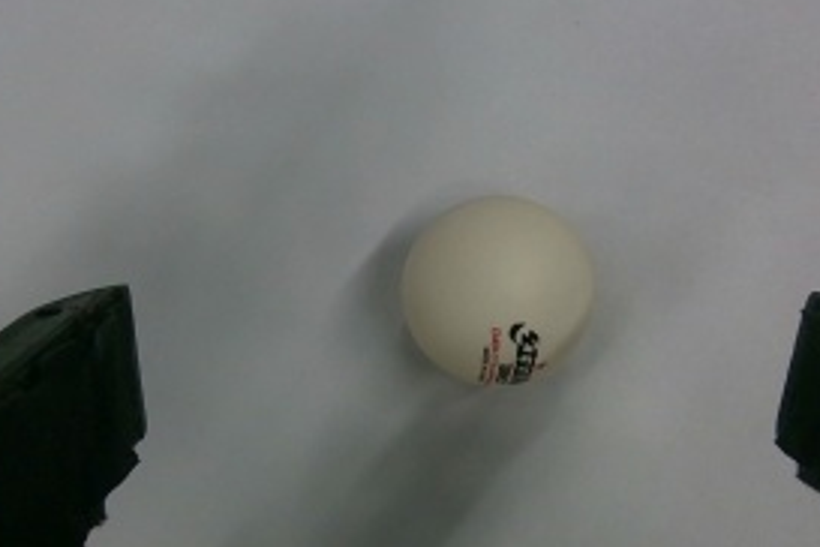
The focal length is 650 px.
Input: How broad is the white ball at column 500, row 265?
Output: 3.7 cm
